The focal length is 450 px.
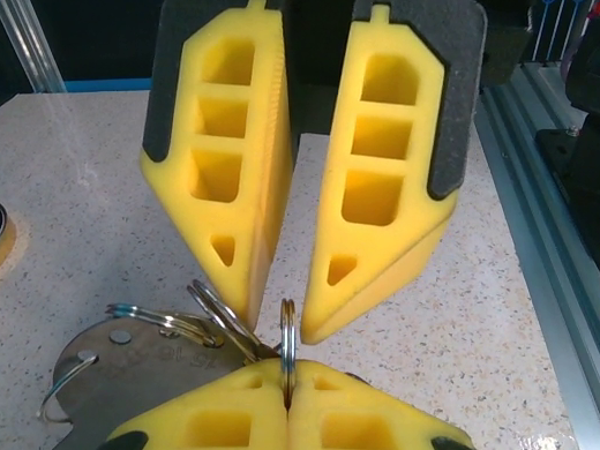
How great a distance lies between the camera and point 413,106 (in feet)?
0.284

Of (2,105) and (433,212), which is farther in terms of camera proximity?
(2,105)

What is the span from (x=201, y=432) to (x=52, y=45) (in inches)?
33.79

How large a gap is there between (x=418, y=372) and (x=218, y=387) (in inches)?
9.47

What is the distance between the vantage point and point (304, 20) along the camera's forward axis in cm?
11.6

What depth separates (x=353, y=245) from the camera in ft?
0.277

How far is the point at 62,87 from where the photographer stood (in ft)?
2.548

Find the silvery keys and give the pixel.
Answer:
(133,345)

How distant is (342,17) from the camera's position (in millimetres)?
114

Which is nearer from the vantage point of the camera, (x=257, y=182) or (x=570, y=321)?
(x=257, y=182)

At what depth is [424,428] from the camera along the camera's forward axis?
0.066 meters

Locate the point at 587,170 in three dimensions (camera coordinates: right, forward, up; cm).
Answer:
(24.9, 39.5, 4.7)

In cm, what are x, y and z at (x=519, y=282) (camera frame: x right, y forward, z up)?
(16.5, 34.2, -4.3)

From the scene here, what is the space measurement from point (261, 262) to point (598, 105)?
361 mm

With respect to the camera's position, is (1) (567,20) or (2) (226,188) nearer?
(2) (226,188)

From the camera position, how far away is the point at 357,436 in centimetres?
7.4

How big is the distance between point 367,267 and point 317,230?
0.011 m

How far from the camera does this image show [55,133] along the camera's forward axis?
1.972 feet
